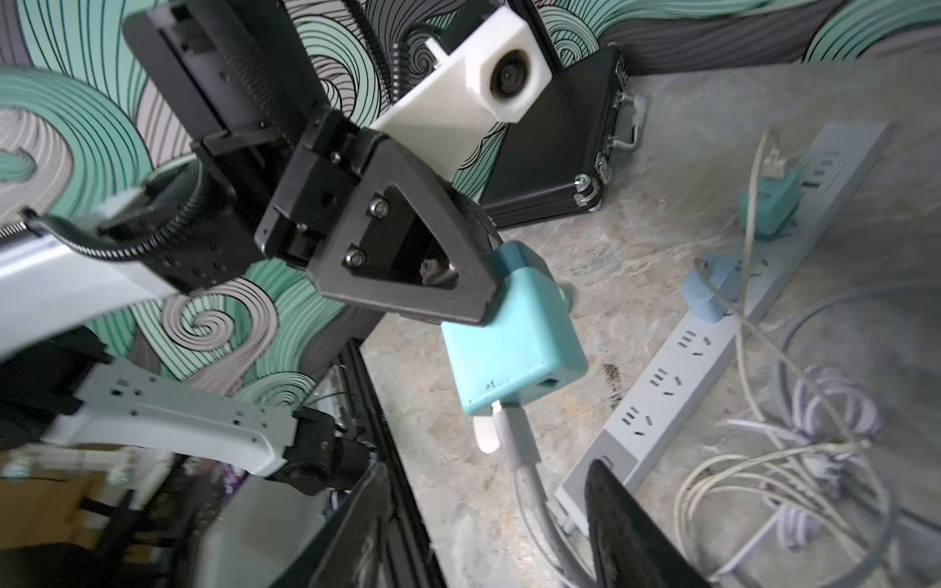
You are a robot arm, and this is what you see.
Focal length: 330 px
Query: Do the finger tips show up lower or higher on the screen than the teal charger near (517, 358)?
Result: Lower
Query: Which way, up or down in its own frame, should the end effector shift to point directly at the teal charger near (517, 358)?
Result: Up
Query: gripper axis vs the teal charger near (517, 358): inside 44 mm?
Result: Yes
